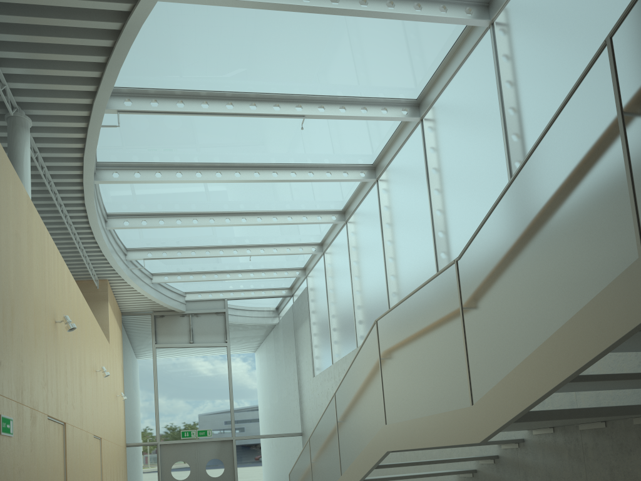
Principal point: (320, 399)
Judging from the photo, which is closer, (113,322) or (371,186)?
(371,186)

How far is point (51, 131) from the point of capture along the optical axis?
20.0 ft

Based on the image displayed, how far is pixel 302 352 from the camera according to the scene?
14.6 metres

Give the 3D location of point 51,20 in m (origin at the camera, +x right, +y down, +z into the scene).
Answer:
(-2.31, -3.25, 4.56)

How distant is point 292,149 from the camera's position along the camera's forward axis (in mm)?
8095

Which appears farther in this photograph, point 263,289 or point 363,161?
point 263,289

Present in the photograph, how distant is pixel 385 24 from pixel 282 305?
389 inches

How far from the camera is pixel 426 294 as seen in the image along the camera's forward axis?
13.3ft

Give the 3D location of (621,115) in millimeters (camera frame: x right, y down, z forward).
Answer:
(1281, -1207, 2260)

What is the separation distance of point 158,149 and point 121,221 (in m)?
2.29

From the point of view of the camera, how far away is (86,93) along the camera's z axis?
5607 millimetres

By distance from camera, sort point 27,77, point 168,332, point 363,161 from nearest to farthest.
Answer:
point 27,77 < point 363,161 < point 168,332

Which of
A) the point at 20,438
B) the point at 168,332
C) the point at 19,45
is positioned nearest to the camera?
the point at 20,438

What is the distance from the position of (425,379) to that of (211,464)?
11104 mm

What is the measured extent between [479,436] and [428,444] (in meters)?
0.73

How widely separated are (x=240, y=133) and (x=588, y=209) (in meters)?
6.24

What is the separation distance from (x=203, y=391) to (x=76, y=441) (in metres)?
7.59

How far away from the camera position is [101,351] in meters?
9.87

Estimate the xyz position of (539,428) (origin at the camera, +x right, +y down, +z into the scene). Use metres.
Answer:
(2.02, 0.26, 4.92)

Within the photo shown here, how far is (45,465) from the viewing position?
5277 millimetres

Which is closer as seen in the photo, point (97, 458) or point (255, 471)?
point (97, 458)

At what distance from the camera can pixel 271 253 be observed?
1191 cm

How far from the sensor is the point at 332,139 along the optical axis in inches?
313
